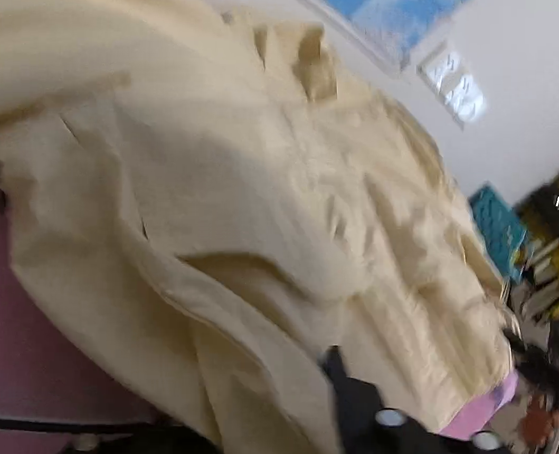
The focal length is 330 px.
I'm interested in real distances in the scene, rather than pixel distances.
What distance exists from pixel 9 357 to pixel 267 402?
0.294 feet

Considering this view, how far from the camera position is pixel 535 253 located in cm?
102.4

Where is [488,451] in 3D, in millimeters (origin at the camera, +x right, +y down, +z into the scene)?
(53, 53, 54)

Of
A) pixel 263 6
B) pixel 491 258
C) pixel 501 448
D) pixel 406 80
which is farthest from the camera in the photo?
pixel 491 258

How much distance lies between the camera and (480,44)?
499 mm

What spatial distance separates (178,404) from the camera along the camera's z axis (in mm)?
73

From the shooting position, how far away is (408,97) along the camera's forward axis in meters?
0.59

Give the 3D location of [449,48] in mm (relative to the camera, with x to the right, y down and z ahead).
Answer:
(323, -364, 504)

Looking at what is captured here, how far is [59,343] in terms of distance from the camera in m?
0.09

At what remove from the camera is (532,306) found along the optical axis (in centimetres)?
99.3

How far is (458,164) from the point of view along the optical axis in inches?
31.91

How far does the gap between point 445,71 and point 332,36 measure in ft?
0.87

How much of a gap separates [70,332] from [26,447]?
0.04m

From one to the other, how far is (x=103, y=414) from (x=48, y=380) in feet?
0.08

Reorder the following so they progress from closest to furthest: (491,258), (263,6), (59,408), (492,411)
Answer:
(59,408)
(492,411)
(263,6)
(491,258)

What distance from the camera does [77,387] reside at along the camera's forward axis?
0.09 metres

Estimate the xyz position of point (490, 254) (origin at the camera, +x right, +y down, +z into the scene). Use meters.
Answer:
(0.672, 0.064, 0.883)

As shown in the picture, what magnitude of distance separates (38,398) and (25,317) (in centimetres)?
3.0

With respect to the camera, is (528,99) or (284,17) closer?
(284,17)

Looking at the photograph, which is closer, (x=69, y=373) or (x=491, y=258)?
(x=69, y=373)

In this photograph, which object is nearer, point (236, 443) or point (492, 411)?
point (236, 443)

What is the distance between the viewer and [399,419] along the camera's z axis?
70 mm

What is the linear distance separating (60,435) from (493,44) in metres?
0.82
